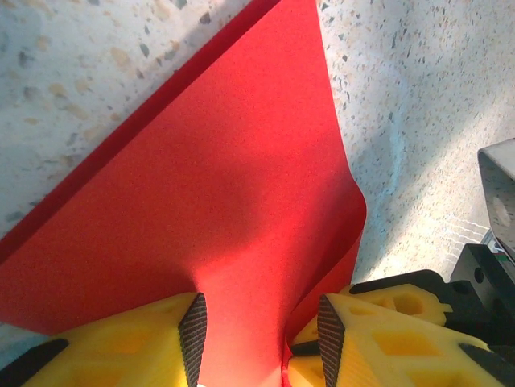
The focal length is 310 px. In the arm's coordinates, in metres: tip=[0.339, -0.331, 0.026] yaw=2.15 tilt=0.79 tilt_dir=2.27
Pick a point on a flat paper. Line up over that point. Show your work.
Flat paper: pixel (209, 162)
Going straight down, the gripper lands at: (232, 286)
Error right in the image ≈ -0.006 m
Error up in the image ≈ 0.043 m
Image right, in the arm's axes = (cos(yaw), sin(yaw)) = (cos(2.15), sin(2.15)) = (-0.547, 0.837)
Image up, in the arm's axes = (-sin(yaw), cos(yaw)) = (-0.837, -0.547)
Move = error right * image right + error up * image up = -0.006 * (-0.547, 0.837) + 0.043 * (-0.837, -0.547) = (-0.033, -0.029) m
New position = tip + move = (0.339, -0.331) + (-0.033, -0.029) = (0.306, -0.360) m
Length of the move = sqrt((-0.033)^2 + (-0.029)^2) = 0.044 m
Lined up before moving (within 0.02 m)? 0.044 >= 0.02, so no
